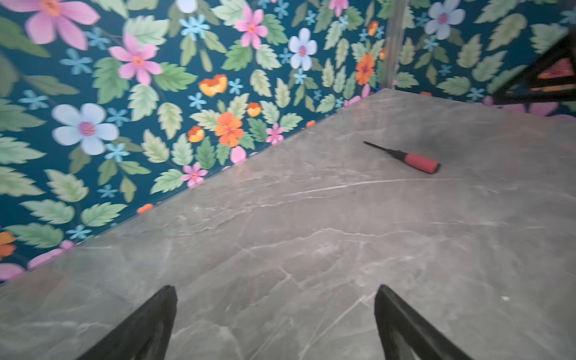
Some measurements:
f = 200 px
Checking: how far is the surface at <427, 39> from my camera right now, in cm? 57 centimeters
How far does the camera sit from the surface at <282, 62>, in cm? 50 centimeters
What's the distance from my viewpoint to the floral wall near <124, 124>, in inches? 15 inches
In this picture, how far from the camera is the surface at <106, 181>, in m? 0.41 meters
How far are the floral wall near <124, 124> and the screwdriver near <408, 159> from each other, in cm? 56 centimeters
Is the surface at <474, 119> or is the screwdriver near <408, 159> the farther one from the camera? The surface at <474, 119>
